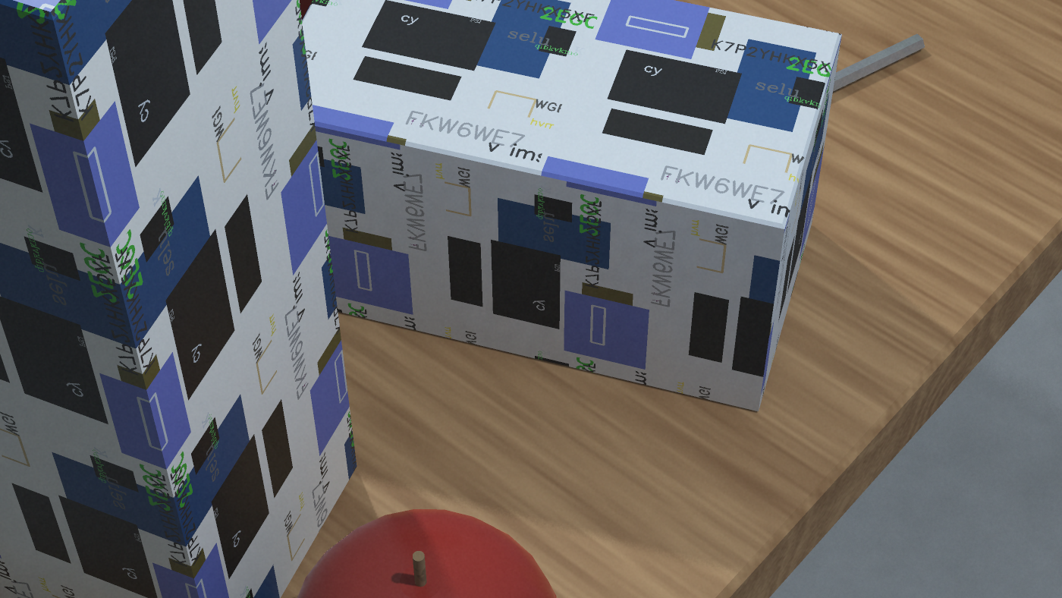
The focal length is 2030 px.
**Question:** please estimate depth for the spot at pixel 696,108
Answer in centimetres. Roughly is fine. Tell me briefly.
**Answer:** Looks like 49 cm.

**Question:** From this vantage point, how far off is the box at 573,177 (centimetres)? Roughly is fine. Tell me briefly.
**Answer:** 48 cm from the camera.

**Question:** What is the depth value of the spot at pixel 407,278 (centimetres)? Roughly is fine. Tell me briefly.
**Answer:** 52 cm or so.

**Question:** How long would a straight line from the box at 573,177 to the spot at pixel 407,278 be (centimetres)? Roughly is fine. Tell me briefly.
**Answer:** 7 cm or so.

